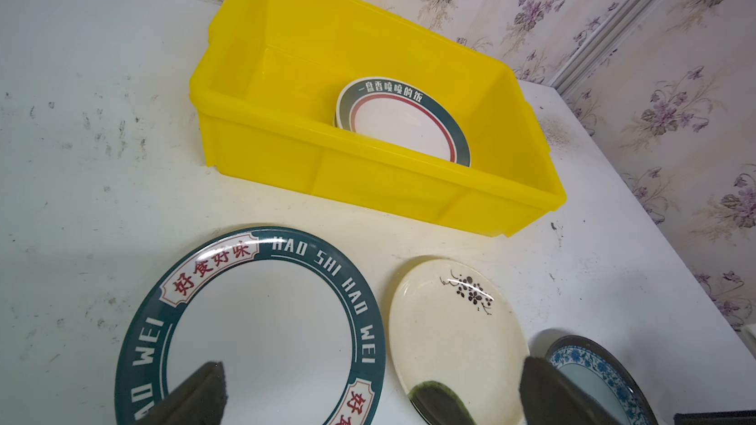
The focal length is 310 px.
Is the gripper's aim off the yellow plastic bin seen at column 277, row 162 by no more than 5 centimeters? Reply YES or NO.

NO.

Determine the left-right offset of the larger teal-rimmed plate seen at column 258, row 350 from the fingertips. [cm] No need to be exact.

Left: 9 centimeters.

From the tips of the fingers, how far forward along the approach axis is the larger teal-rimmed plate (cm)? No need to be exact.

Around 10 centimeters.

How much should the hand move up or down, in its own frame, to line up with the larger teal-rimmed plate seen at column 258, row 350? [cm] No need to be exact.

Down: 11 centimeters.

